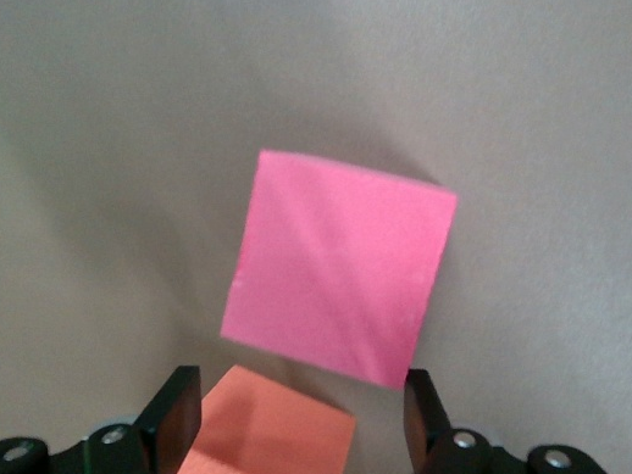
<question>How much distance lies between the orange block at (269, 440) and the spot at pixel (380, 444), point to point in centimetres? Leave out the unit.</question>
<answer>5.7</answer>
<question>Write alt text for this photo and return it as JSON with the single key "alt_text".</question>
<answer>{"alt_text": "Pink and orange square-looking objects on a grey surface, with black gripper fingers at the bottom corners"}</answer>
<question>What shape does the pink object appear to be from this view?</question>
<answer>Roughly square</answer>
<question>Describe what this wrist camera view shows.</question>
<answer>A bright pink square object and an orange one lie on a plain grey surface. Two black gripper fingers with metal screws reach in from the bottom corners. Soft shadows fall across the surface.</answer>
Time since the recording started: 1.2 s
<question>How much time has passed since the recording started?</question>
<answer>1.2 s</answer>
